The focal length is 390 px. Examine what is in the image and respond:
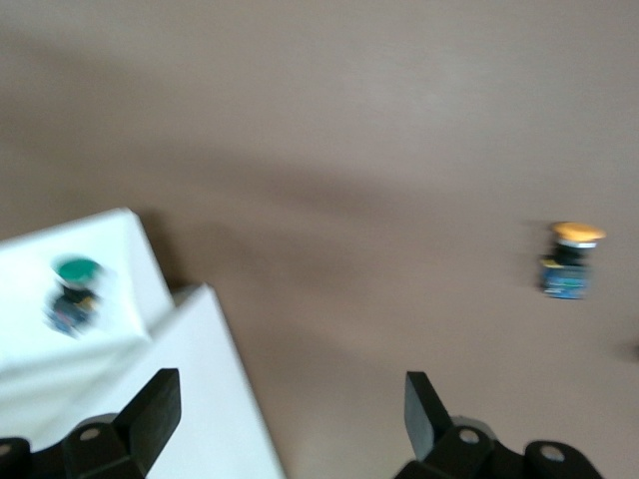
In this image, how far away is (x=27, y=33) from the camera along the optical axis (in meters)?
0.43

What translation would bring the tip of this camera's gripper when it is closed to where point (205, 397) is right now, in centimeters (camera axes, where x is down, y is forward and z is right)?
(11.4, 26.2, -11.9)

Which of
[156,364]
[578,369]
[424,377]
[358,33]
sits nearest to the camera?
[424,377]

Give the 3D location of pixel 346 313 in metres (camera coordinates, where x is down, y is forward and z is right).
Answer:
(0.092, 0.488, 0.032)

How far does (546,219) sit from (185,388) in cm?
43.1

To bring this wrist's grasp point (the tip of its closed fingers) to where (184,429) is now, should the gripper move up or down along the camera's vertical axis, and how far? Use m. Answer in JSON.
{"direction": "down", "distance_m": 0.127}

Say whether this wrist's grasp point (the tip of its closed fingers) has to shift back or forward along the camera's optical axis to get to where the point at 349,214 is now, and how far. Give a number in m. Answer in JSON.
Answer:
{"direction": "forward", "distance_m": 0.288}

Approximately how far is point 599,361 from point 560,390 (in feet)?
0.19

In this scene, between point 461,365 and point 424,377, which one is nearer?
point 424,377

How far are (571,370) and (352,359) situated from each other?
271 millimetres

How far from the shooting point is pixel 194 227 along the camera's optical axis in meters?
0.48

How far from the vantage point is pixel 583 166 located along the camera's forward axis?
1.340 feet

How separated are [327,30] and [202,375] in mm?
398

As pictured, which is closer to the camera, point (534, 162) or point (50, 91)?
point (534, 162)

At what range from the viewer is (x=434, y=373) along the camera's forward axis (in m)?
0.50

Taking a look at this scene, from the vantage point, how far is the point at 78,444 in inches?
4.09

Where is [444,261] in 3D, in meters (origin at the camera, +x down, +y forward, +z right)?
(0.025, 0.455, 0.145)

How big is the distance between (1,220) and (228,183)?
317 mm

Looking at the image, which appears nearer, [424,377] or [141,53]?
[424,377]

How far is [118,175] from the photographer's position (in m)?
0.47

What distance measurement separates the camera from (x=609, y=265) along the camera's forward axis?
434 millimetres

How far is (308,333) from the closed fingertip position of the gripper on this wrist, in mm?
344

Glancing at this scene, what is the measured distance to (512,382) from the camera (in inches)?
19.23

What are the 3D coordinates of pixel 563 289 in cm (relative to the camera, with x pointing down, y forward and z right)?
(5.3, 41.9, 26.4)

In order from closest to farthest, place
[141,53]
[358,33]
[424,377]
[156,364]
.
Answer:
[424,377]
[156,364]
[358,33]
[141,53]

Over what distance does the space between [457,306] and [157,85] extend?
43.7cm

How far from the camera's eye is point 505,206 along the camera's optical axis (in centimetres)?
42.9
